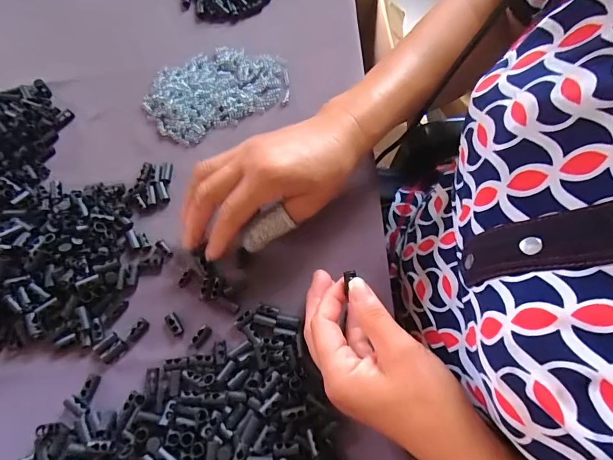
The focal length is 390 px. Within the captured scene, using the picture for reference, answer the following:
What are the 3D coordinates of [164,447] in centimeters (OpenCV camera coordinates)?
(-9.8, 15.1, 27.4)

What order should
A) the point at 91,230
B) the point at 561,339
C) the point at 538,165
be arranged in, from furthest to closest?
the point at 91,230 > the point at 538,165 > the point at 561,339

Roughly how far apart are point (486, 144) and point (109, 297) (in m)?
0.303

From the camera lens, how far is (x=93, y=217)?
330 millimetres

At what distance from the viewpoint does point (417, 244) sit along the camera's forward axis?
0.338 meters

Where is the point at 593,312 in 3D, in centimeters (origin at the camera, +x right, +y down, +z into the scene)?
(13.2, 3.8, 17.5)

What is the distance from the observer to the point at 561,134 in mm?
200

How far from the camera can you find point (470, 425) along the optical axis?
21.0 cm

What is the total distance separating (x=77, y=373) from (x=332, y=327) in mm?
203

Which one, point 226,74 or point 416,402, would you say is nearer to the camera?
point 416,402

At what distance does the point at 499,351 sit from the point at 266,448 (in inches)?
6.81

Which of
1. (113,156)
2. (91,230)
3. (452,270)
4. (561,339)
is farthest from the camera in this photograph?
(113,156)

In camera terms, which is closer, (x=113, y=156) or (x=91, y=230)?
(x=91, y=230)

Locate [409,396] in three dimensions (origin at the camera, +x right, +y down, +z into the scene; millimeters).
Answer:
(59, 95, 222)

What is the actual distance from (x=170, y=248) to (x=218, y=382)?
4.66 inches

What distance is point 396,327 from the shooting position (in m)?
0.246

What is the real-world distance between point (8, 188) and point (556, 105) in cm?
41.2

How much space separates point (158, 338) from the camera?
0.316 meters

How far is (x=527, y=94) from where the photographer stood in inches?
8.55

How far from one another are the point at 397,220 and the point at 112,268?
0.955 ft

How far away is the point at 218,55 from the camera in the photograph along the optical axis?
41.3 cm

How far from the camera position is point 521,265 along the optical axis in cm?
20.6

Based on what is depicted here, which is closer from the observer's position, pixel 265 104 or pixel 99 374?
pixel 99 374
